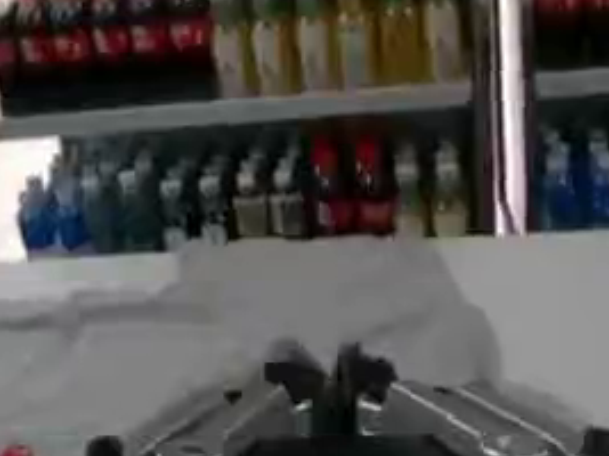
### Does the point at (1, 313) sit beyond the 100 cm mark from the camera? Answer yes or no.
No.

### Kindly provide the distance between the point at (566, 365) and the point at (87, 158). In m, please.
About 1.376 m.

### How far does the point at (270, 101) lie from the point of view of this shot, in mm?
About 1270 mm.

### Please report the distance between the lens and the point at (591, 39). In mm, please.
About 1212 mm.

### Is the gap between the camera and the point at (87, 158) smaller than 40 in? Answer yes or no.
No.

